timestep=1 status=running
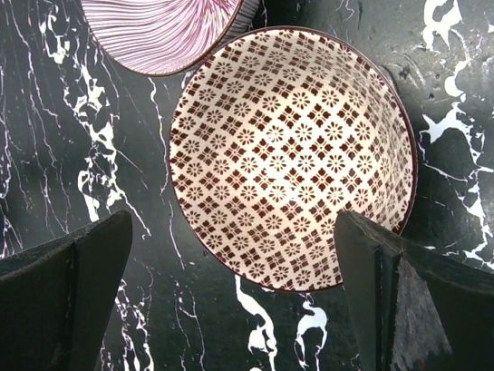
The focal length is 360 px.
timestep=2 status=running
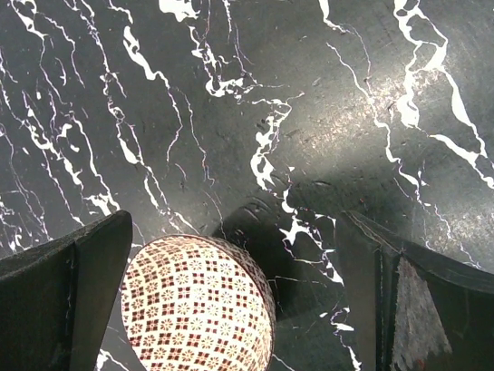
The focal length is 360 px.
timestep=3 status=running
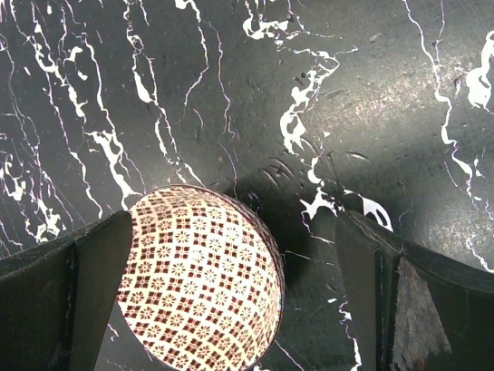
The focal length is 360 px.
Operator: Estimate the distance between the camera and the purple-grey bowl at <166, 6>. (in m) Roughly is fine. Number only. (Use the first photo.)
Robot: 0.22
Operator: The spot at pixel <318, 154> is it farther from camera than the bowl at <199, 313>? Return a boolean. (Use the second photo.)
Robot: false
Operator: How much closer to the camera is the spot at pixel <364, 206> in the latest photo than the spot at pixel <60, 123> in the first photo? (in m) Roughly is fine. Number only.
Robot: 0.09
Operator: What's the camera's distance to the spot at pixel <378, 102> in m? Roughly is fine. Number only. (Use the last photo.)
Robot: 0.21
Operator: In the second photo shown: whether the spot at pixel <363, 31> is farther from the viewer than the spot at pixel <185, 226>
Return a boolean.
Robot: false
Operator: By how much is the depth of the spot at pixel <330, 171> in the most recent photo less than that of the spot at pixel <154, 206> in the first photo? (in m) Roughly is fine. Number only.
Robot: 0.05
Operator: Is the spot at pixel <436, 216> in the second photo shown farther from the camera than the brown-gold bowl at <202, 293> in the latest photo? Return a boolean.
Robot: false
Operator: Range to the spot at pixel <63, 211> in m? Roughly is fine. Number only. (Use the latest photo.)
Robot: 0.33
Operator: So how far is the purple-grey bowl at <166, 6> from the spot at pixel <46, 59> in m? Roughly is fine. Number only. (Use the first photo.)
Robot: 0.15
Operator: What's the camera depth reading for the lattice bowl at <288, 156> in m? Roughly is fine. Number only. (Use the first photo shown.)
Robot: 0.20
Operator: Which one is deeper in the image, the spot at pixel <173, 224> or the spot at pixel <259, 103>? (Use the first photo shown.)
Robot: spot at pixel <173, 224>
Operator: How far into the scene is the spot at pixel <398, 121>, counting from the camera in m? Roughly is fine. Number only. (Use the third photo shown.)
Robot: 0.20
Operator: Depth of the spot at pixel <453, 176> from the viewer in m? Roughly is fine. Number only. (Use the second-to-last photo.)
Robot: 0.22
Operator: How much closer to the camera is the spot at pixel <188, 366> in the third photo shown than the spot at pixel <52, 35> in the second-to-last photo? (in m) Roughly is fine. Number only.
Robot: 0.12
